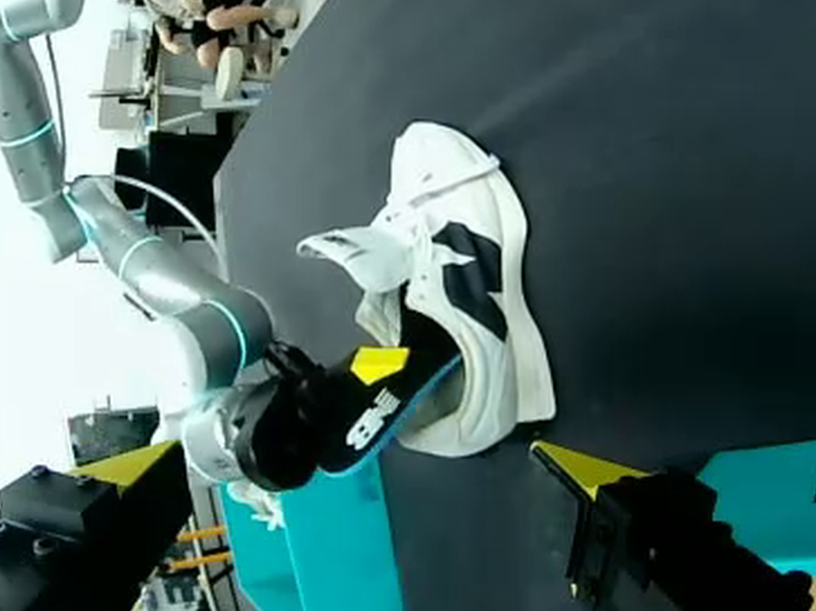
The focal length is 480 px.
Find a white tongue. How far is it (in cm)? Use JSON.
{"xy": [369, 254], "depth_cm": 33.3}
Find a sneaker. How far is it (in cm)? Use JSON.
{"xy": [439, 254], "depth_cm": 35.5}
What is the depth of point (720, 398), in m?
0.227
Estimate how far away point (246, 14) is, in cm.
255.0
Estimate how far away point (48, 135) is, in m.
0.542
